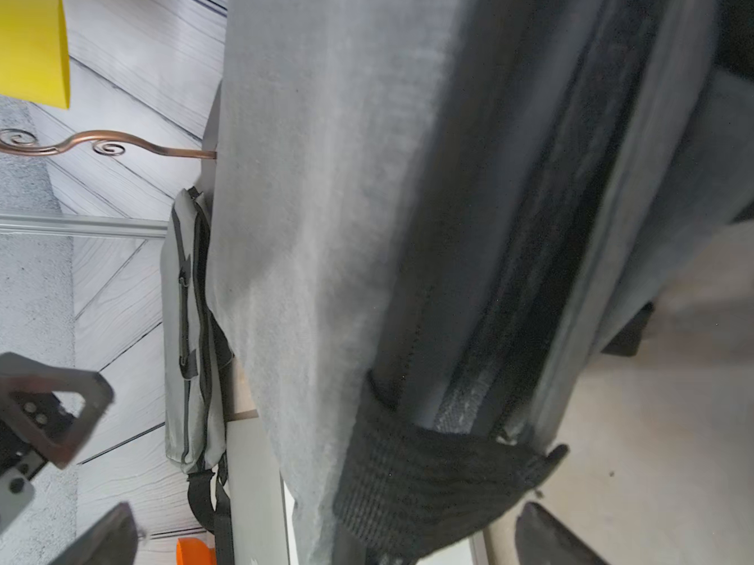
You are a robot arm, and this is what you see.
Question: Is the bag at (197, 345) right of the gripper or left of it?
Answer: Hmm, left.

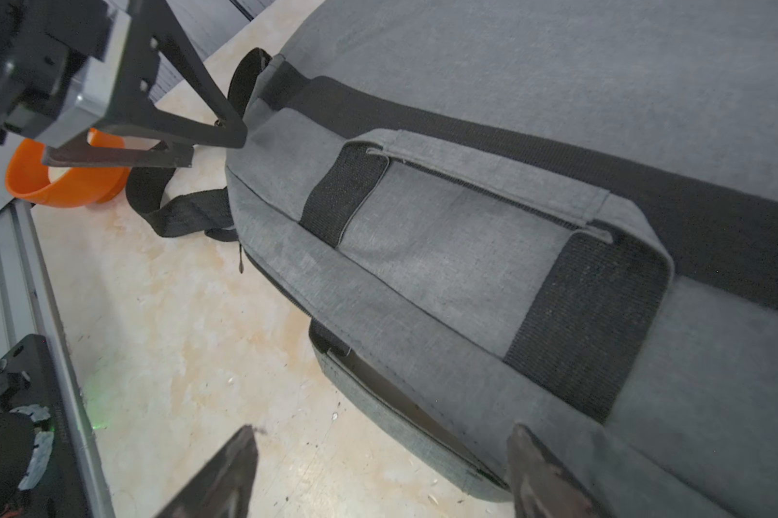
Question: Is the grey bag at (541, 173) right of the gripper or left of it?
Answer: Hmm, right.

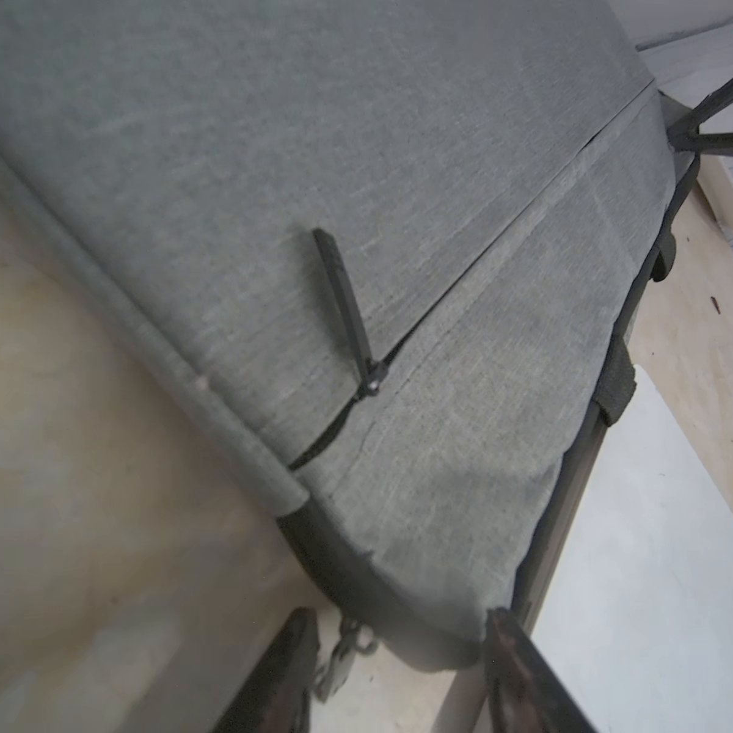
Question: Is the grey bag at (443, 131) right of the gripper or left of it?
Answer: Hmm, right.

